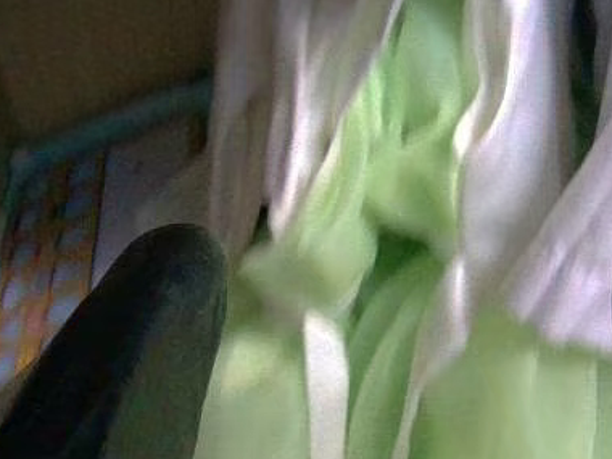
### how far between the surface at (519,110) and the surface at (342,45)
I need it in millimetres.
65 millimetres

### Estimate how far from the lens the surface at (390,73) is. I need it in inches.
9.0 inches

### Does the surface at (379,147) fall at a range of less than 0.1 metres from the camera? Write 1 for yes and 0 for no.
0

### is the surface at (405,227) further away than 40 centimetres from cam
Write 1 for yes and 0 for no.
0

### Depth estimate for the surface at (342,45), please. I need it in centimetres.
22.7 centimetres

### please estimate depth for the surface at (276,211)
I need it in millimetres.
251 millimetres

